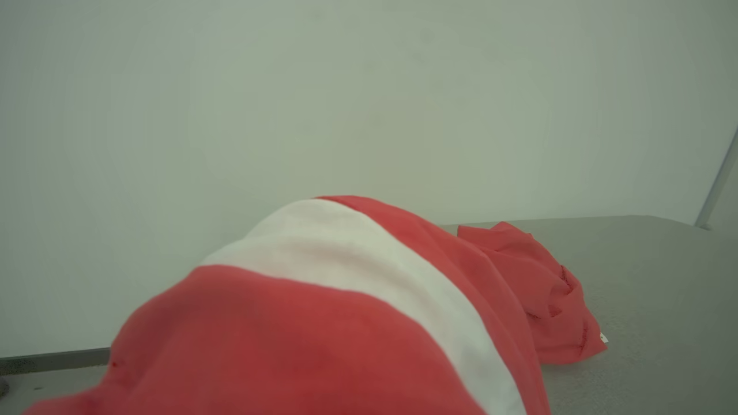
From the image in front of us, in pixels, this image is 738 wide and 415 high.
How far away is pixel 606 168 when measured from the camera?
2.598 feet

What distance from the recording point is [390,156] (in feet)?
2.05

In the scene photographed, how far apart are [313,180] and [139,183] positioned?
12.97 inches

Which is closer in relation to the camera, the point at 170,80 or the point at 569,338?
the point at 569,338

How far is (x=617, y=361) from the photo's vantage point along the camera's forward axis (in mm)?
294

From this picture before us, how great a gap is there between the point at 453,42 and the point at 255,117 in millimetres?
415

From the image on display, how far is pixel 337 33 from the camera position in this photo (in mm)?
498

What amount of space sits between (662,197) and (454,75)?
3.053ft

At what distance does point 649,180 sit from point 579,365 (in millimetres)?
944

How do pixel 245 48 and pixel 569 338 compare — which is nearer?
pixel 569 338

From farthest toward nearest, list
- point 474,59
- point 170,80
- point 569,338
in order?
point 474,59 > point 170,80 > point 569,338

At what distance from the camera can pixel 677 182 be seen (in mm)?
913

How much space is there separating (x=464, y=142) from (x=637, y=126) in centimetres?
55.6

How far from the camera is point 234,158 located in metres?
0.55

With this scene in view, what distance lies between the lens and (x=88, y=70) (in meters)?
0.43

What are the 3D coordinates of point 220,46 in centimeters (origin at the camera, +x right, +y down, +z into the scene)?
(-25.4, -31.2, 46.7)

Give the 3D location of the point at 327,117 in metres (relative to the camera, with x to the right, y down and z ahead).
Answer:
(-0.085, -0.222, 0.560)

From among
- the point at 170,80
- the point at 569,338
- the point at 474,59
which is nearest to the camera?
the point at 569,338

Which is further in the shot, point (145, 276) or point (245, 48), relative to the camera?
point (145, 276)

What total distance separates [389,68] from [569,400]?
57.7 cm

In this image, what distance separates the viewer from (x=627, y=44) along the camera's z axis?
63.5cm

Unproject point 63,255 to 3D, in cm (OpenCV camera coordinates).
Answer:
(-62.2, 5.4, 53.7)

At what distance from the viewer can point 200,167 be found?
1.772ft
